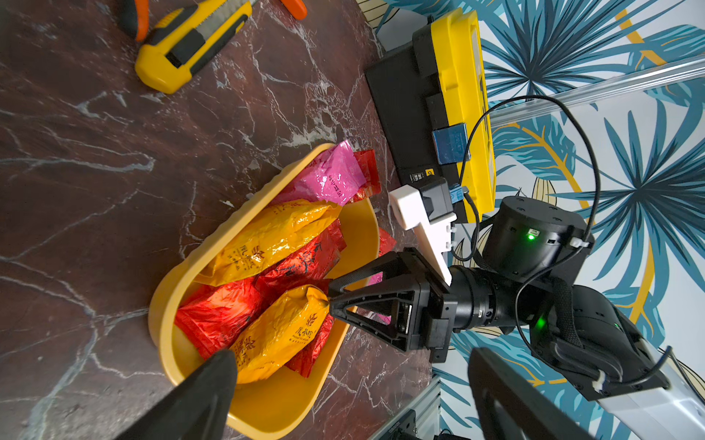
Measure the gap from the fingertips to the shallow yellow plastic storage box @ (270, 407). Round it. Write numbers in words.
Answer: seventeen centimetres
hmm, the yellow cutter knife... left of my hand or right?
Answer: left
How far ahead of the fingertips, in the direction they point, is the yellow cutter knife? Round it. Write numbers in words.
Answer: eighteen centimetres
